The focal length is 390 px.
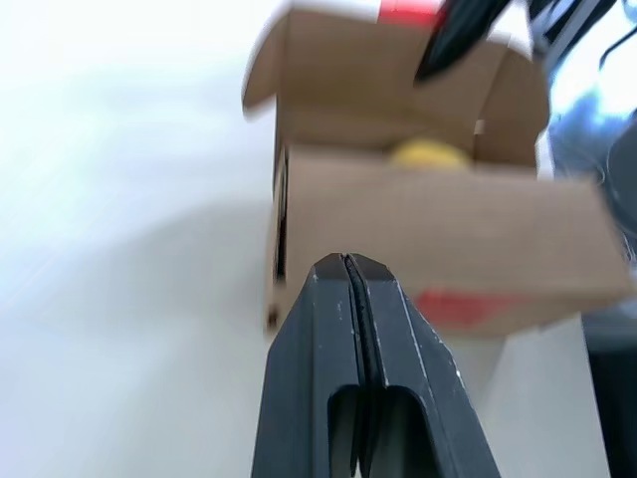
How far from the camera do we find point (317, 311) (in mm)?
66

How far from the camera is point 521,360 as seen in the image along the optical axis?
8.78 inches

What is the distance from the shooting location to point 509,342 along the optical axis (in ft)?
0.749

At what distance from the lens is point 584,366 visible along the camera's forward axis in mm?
225

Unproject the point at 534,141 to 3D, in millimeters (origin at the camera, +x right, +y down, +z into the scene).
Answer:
(132, -60, 236)

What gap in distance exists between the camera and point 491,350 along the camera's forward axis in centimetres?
22.5

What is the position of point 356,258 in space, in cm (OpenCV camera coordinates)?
(0.8, 0.4, 8.4)

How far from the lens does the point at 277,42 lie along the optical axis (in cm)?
20.8

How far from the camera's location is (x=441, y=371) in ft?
0.198

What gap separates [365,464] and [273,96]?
0.204 meters

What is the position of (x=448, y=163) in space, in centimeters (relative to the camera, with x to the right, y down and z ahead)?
(7.5, -4.4, 22.4)

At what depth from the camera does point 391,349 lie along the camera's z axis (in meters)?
0.061

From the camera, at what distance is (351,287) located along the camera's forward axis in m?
0.073
